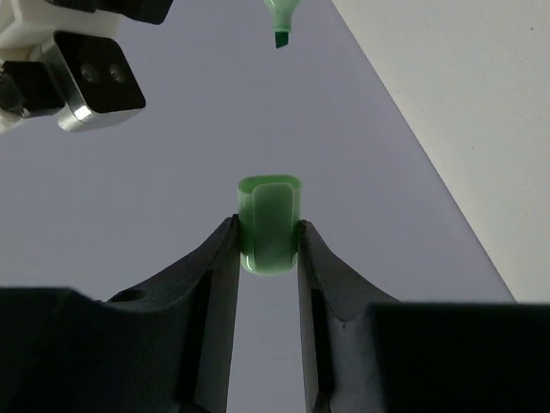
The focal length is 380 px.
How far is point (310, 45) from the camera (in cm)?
73.4
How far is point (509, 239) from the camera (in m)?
0.53
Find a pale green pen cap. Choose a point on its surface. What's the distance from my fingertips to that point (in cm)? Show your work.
Where the fingertips would meet: at (271, 230), depth: about 14.9 cm
Pale green pen cap: at (269, 197), depth: about 13.3 cm
Forward = object depth - fingertip depth = 13.3 - 14.9 = -1.6 cm
Right of the fingertips: about 0.0 cm
Down from the fingertips: about -1.3 cm
Distance = sqrt(forward^2 + right^2 + down^2) = sqrt((-1.6)^2 + 0.0^2 + (-1.3)^2) = 2.1 cm
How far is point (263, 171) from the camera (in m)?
0.69
